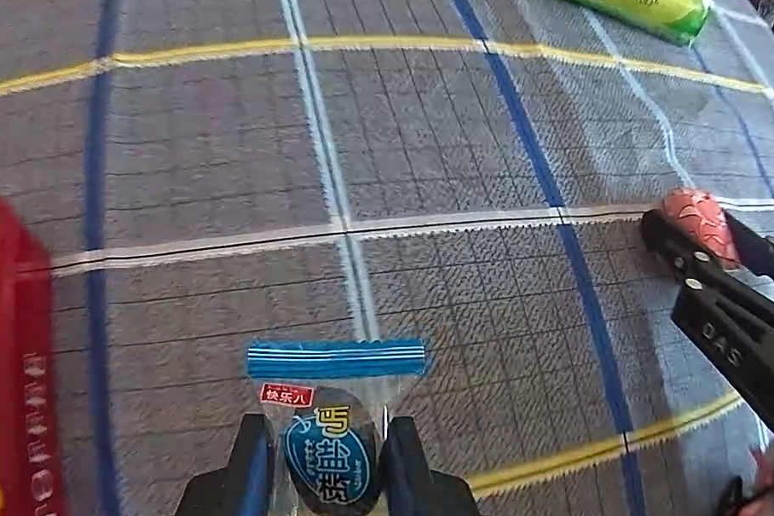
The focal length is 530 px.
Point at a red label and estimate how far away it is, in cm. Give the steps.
Position in the image: (274, 391)
Edge pixels: (260, 391), (313, 398)
Size in the image = √((313 - 260)² + (398 - 391)²) = 53 px
Real size ≈ 1.2 cm
Distance from the camera = focal length × real size / size in the image = 530 × 1.2 / 53 = 12.0 cm
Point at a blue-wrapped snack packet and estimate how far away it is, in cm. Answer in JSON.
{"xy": [331, 398], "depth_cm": 11.5}
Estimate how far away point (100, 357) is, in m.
0.19
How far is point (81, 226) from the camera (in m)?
0.20
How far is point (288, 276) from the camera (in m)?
0.21
